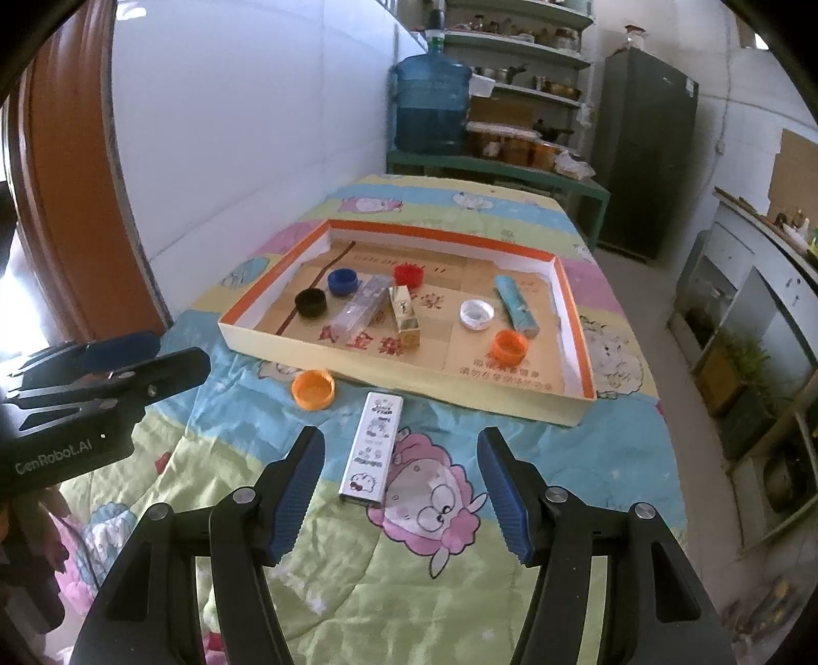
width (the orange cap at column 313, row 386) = 3.2 centimeters.
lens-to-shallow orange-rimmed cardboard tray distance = 20.2 centimeters.
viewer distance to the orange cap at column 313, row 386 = 22.2 centimeters.
